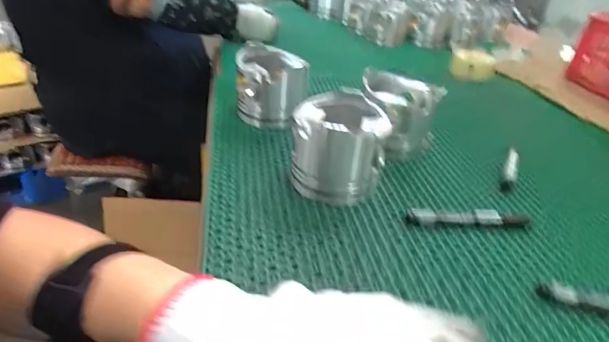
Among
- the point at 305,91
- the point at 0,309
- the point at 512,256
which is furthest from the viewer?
the point at 305,91

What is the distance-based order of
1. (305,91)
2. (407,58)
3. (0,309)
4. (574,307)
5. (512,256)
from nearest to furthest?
1. (0,309)
2. (574,307)
3. (512,256)
4. (305,91)
5. (407,58)

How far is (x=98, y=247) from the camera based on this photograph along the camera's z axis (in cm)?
23.5

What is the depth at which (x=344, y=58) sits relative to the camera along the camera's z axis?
111.8cm

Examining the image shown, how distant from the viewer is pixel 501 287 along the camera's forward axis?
0.37 metres

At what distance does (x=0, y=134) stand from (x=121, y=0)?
695 millimetres

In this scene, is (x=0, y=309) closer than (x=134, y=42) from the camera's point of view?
Yes

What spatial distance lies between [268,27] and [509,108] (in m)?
0.54

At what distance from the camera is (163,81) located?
0.94 m

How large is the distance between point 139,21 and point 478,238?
79.5 cm

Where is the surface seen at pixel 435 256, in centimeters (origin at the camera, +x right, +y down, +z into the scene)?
(13.5, 8.8, 39.4)

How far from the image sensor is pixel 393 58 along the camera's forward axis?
1118 mm

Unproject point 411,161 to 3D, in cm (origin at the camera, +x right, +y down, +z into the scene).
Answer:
(14.8, -1.3, 52.8)

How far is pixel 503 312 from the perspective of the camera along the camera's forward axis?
0.34 metres

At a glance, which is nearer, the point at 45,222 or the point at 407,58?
the point at 45,222

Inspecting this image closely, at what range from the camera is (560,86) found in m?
0.91

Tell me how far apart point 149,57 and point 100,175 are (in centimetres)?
32.9

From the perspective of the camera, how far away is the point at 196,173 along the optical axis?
1.19 meters

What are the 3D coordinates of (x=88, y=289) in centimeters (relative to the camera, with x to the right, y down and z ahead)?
(-12.3, 6.8, 21.7)

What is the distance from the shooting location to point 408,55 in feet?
3.62

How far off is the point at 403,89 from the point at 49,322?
1.572 ft

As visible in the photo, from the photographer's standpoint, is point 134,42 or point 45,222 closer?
point 45,222

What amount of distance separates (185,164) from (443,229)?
2.986 feet
